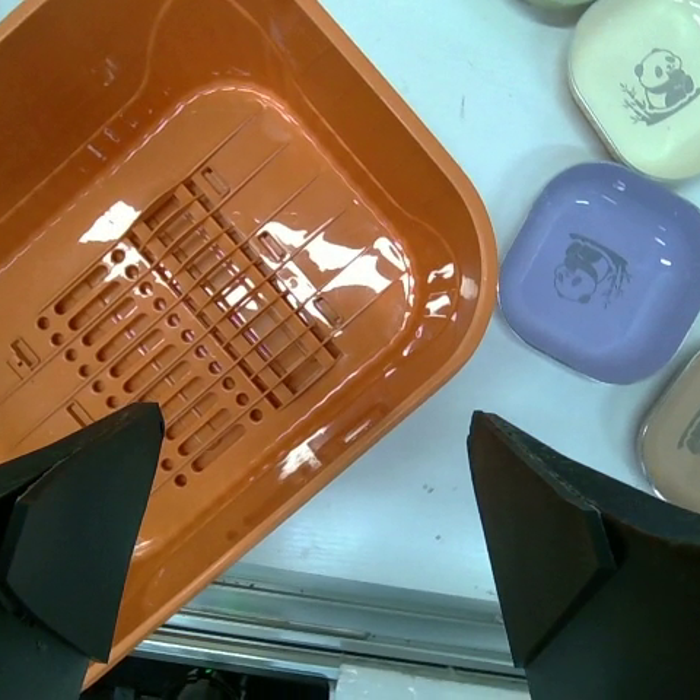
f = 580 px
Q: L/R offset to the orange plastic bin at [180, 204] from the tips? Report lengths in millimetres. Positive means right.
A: -110
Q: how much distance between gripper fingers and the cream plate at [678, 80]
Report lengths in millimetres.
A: 449
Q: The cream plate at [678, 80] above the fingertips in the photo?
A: yep
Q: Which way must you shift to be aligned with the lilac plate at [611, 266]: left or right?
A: right
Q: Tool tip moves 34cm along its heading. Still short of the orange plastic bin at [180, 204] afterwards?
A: nope
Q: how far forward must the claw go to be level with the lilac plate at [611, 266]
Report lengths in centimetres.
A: 25.1
